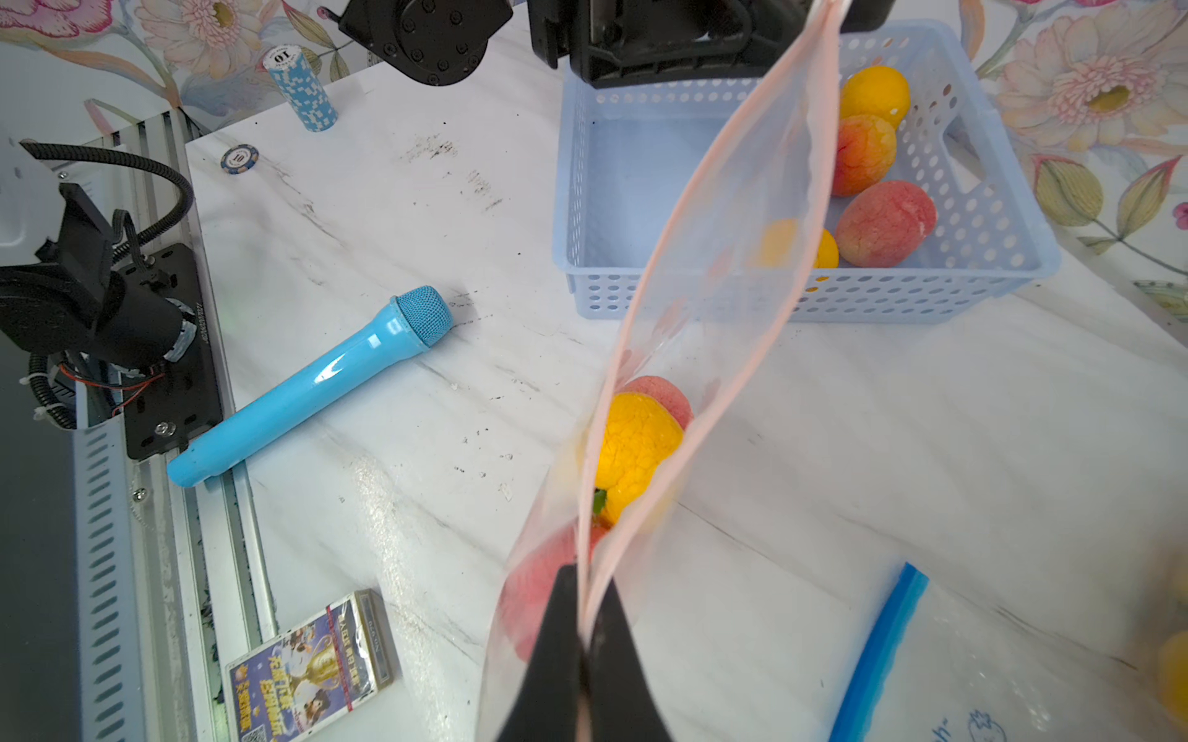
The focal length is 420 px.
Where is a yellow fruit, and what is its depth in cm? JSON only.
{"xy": [876, 94], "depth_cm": 36.9}
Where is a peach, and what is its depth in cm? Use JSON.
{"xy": [888, 220], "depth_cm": 32.8}
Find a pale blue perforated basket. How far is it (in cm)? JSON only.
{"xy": [967, 163], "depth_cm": 34.4}
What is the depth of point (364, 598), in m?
0.29
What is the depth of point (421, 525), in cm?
31.2
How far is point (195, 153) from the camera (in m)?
0.48
